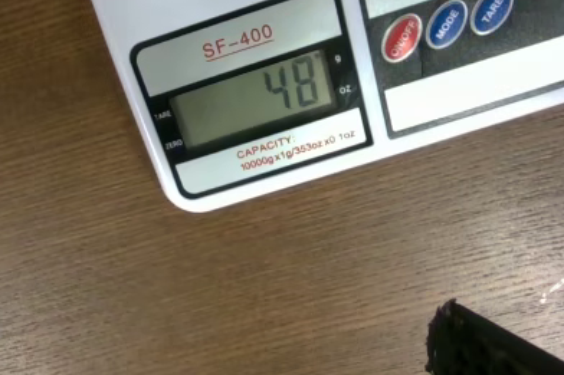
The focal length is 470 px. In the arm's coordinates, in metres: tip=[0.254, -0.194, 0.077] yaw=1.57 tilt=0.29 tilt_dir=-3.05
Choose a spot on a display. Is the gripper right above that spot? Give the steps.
Display: at (281, 89)
Spot straight below the gripper: (223, 209)
Error right in the image ≈ 0.018 m
Error up in the image ≈ 0.047 m
Image right, in the arm's axes = (cos(yaw), sin(yaw)) = (cos(1.57), sin(1.57)) = (0.001, 1.000)
Image up, in the arm's axes = (-sin(yaw), cos(yaw)) = (-1.000, 0.001)
Move = error right × image right + error up × image up = 0.018 × (0.001, 1.000) + 0.047 × (-1.000, 0.001) = (-0.047, 0.018) m
Goal = tip + move = (0.254, -0.194) + (-0.047, 0.018) = (0.207, -0.176) m
Distance to move = √((-0.047)² + 0.018²) = 0.050 m
Lined up (within 0.02 m)? 0.050 ≥ 0.02, so no
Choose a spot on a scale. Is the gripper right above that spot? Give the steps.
Scale: at (335, 32)
Spot straight below the gripper: (223, 209)
Error right in the image ≈ 0.035 m
Error up in the image ≈ 0.065 m
Image right, in the arm's axes = (cos(yaw), sin(yaw)) = (cos(1.57), sin(1.57)) = (0.001, 1.000)
Image up, in the arm's axes = (-sin(yaw), cos(yaw)) = (-1.000, 0.001)
Move = error right × image right + error up × image up = 0.035 × (0.001, 1.000) + 0.065 × (-1.000, 0.001) = (-0.065, 0.035) m
Goal = tip + move = (0.254, -0.194) + (-0.065, 0.035) = (0.189, -0.159) m
Distance to move = √((-0.065)² + 0.035²) = 0.074 m
Lined up (within 0.02 m)? 0.074 ≥ 0.02, so no
